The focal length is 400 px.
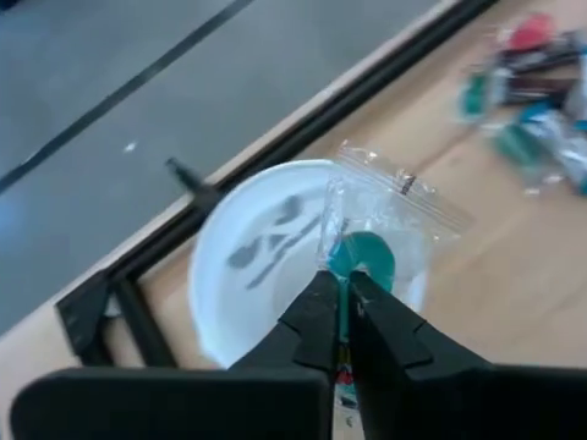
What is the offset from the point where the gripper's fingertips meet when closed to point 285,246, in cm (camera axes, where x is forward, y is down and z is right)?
(24.6, 0.3, -2.1)

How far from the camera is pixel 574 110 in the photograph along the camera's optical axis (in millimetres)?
329

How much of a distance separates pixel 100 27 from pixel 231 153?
111.7cm

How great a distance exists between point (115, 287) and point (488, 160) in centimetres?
36.8

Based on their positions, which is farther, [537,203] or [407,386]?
[537,203]

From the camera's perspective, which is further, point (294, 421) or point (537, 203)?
point (537, 203)

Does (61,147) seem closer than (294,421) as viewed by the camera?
No

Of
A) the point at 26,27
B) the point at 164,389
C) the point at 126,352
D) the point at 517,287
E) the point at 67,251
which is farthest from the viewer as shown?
the point at 26,27

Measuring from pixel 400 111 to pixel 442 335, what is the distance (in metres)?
0.352

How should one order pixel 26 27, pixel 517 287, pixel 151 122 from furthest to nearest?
pixel 26 27 > pixel 151 122 > pixel 517 287

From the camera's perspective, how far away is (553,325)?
0.971 feet

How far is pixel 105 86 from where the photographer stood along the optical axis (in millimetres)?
1821

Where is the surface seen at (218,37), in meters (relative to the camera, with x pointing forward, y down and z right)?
(1.745, -0.800, -0.328)

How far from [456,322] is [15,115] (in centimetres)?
224.1

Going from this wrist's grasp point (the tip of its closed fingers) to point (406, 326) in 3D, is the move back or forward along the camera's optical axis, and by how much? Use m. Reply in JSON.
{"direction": "back", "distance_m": 0.037}

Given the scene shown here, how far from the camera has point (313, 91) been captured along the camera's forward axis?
1.495 metres

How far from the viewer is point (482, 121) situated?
36.1 centimetres

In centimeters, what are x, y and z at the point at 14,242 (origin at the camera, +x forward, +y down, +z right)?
(162.8, 9.2, -113.1)

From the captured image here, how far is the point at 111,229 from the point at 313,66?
3.248 feet

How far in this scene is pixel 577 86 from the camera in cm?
33.3

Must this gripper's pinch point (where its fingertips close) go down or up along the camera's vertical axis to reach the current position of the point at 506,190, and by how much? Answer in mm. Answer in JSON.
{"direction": "up", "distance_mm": 46}

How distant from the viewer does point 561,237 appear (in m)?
0.314

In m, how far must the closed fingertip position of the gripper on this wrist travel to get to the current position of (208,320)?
0.190

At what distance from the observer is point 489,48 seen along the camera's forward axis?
385mm

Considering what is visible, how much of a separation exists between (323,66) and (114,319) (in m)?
1.363

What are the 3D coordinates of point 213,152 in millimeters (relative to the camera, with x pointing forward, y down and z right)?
(1514, -257, -302)

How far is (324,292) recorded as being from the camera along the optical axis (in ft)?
0.289
